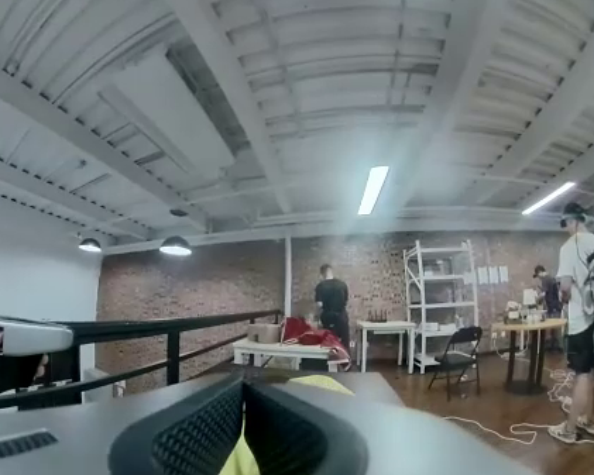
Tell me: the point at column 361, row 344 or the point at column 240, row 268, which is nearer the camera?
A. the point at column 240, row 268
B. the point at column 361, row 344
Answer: B
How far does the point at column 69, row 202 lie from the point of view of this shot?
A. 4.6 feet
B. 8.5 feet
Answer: B
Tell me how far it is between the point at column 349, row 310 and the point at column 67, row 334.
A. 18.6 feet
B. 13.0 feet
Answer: B
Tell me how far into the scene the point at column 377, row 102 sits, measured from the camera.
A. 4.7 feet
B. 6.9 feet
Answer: B
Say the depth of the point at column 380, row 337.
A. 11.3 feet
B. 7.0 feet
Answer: A
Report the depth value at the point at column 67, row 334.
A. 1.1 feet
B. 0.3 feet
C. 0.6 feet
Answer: B
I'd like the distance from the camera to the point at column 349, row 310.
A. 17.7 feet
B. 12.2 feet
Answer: B
